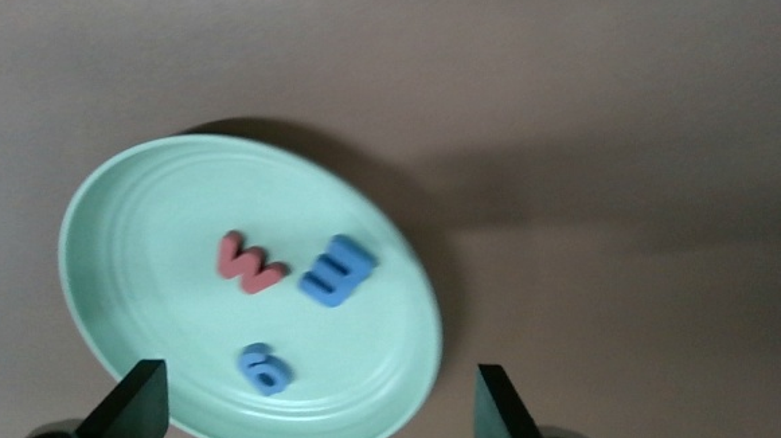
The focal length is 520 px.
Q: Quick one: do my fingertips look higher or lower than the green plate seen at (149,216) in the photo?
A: lower
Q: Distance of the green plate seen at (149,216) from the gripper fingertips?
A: 15.4 cm
